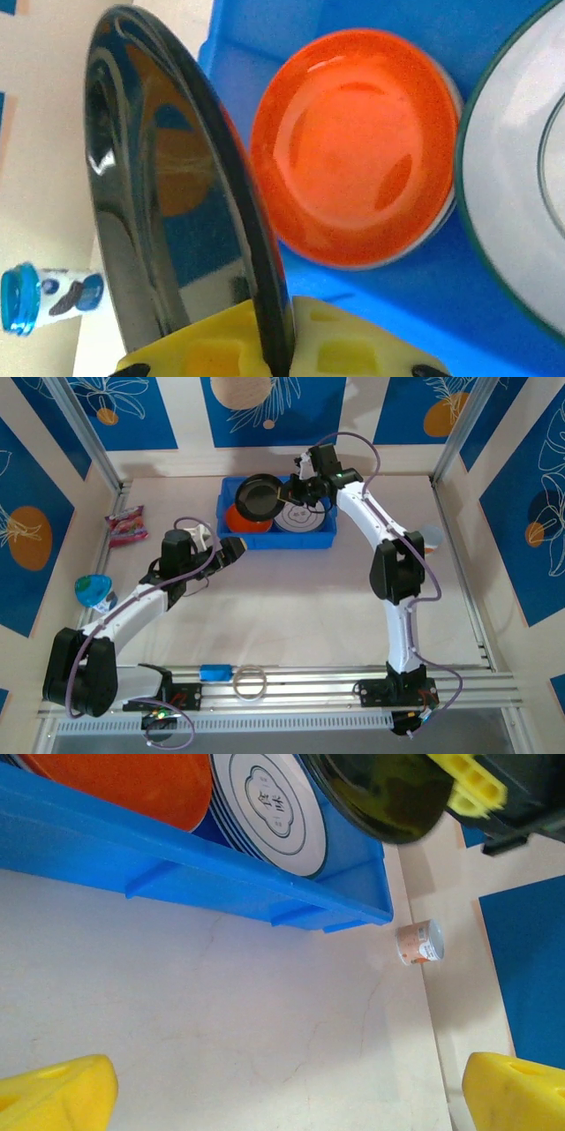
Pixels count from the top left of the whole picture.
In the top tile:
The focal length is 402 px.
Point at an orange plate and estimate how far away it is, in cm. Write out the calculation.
Location: (358, 151)
Edges: (343, 268), (363, 29)
Size in the image = √((363 − 343)² + (268 − 29)²) = 240 px
Real size ≈ 14.9 cm
Depth = focal length × real size / size in the image = 402 × 14.9 / 240 = 25.0 cm
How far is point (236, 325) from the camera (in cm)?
7.6
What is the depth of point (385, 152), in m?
0.247
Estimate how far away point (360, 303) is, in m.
0.277
